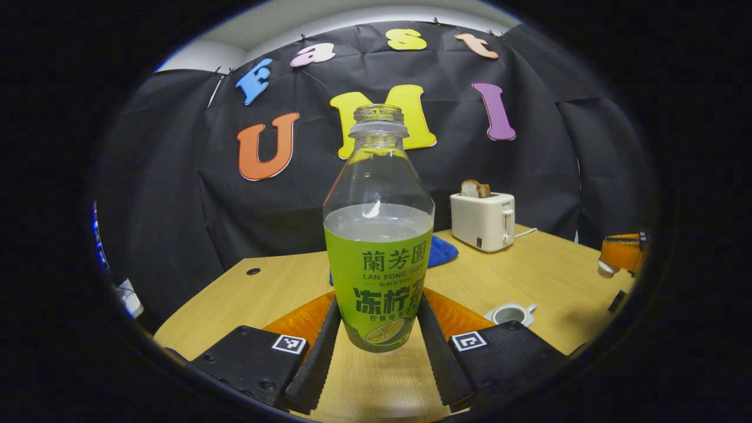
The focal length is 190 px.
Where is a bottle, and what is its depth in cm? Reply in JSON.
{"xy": [379, 206], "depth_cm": 8.2}
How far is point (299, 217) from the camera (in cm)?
62.3
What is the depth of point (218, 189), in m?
0.580
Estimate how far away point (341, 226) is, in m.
0.084
